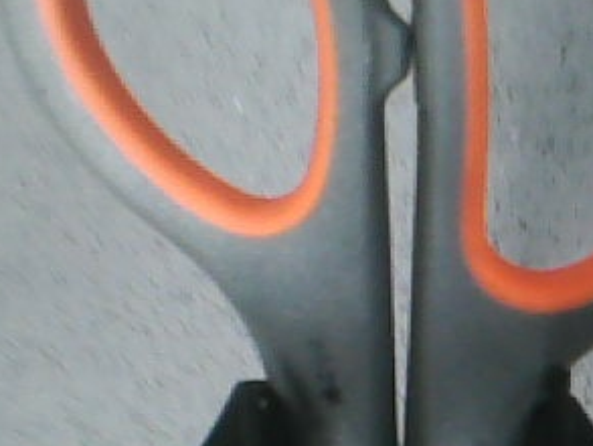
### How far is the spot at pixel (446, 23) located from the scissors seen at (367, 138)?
About 1.4 centimeters

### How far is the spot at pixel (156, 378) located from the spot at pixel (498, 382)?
About 33.0 centimeters

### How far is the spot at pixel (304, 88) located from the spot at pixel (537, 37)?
About 9.4 centimeters

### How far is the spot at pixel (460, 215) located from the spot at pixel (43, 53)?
About 4.6 centimeters

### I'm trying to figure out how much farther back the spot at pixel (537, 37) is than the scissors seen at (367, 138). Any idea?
About 20.9 centimeters

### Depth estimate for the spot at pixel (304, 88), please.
About 36.9 centimeters

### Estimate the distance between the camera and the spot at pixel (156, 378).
About 42.3 centimeters

